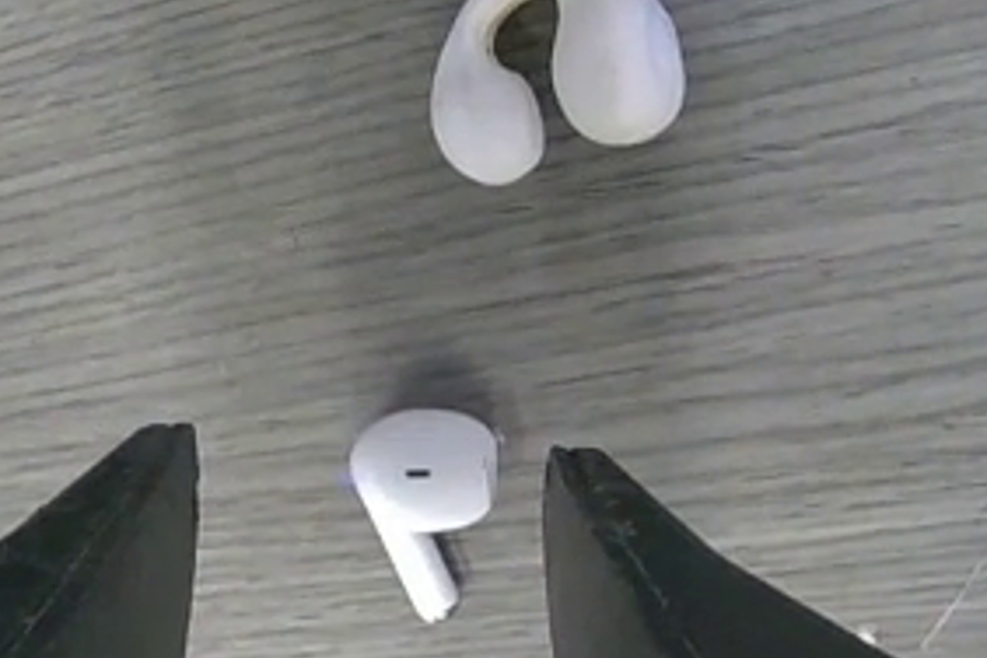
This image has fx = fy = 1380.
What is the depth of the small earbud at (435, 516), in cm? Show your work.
Real size ≈ 1.4 cm
Opposite edges: (372, 516), (484, 516)
Apparent size = 484 - 372 = 112 px
Depth = focal length · real size / apparent size = 1380 · 1.4 / 112 = 17.2 cm
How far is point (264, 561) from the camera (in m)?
0.189
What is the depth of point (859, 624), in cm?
17.1
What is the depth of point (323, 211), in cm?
16.6
